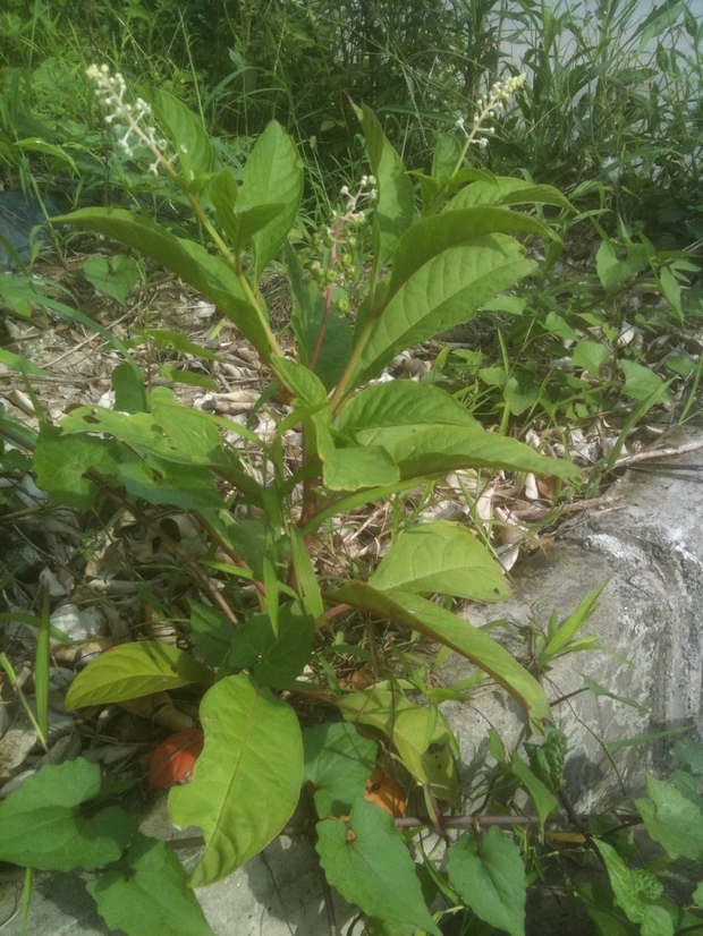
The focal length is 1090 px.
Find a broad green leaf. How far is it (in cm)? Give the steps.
Location: (459, 451)
Edge pixels: (357, 437), (577, 469)
Apparent size = √((577 − 357)² + (469 − 437)²) = 222 px
True size ≈ 14.4 cm
Depth = focal length × true size / apparent size = 1090 × 14.4 / 222 = 70.7 cm
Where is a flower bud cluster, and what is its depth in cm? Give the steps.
Location: (341, 240)
Edge pixels: (324, 291), (363, 176)
Apparent size = √((363 − 324)² + (291 − 176)²) = 121 px
True size ≈ 8.7 cm
Depth = focal length × true size / apparent size = 1090 × 8.7 / 121 = 78.4 cm
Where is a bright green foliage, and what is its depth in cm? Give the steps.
Location: (239, 775)
Edge pixels: (217, 879), (260, 687)
Apparent size = √((260 − 217)² + (879 − 687)²) = 197 px
True size ≈ 12.1 cm
Depth = focal length × true size / apparent size = 1090 × 12.1 / 197 = 66.9 cm
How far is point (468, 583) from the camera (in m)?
0.791
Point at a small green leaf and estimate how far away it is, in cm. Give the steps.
Location: (454, 639)
Edge pixels: (349, 583), (549, 709)
Apparent size = √((549 − 349)² + (709 − 583)²) = 236 px
True size ≈ 15.3 cm
Depth = focal length × true size / apparent size = 1090 × 15.3 / 236 = 70.7 cm
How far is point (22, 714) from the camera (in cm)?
78.5
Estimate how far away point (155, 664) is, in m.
0.760
